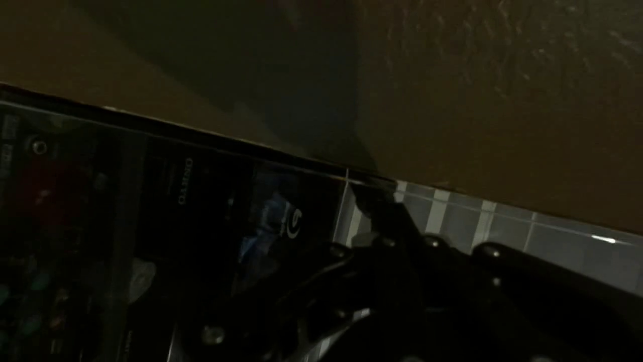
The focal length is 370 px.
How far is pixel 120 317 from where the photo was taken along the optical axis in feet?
0.842

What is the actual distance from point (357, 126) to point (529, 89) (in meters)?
0.086

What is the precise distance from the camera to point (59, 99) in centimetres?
19.8

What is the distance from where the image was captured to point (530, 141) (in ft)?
0.593

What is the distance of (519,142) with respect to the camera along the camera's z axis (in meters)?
0.181

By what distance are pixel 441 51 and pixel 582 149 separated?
8.3 centimetres

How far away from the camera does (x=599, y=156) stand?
179 millimetres

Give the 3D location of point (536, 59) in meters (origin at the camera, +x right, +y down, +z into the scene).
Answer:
(0.104, -0.060, 0.180)

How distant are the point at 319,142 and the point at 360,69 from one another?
42 millimetres

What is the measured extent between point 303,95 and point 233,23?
0.052 m

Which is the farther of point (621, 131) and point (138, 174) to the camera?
point (138, 174)

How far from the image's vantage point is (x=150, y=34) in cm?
18.9

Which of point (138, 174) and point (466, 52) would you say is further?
point (138, 174)

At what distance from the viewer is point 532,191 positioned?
18.1 cm

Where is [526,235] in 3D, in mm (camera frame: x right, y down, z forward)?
(185, 47, 336)

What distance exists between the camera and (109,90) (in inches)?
7.53

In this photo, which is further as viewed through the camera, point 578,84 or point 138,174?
point 138,174
